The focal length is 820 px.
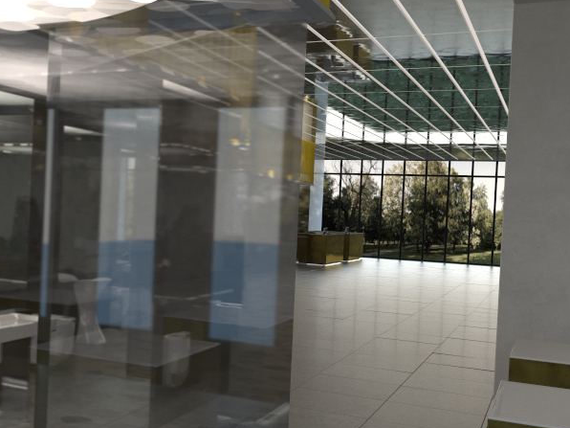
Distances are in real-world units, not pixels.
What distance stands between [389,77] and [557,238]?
10233 millimetres

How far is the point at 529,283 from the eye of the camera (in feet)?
39.0

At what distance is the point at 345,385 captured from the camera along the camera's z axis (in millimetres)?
12531

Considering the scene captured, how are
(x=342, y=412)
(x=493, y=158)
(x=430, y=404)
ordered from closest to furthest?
(x=342, y=412), (x=430, y=404), (x=493, y=158)

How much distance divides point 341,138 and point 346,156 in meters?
11.8

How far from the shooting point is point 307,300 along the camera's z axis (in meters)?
24.4

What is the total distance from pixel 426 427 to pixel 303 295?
15316mm

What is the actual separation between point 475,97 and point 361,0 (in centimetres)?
1164

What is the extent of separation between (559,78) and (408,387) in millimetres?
4715

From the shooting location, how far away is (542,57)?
1188 cm

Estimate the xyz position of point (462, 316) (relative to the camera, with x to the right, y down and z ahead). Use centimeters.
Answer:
(438, 266, 2303)

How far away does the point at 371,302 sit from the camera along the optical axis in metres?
25.1

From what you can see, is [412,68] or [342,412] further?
[412,68]

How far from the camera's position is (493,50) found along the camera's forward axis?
18.0m

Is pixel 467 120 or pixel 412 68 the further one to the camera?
pixel 467 120

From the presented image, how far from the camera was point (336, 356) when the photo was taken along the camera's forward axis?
14998 millimetres

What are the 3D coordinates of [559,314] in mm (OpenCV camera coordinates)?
(3386, 1302, 11799)

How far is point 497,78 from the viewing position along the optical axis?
21566 millimetres

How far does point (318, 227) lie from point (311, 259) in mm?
10536

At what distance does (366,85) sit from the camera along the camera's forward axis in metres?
22.7

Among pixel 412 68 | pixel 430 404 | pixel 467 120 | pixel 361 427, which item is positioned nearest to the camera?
pixel 361 427

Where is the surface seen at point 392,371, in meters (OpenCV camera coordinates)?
(1.63, 2.54, 13.98)

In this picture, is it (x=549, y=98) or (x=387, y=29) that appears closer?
(x=549, y=98)
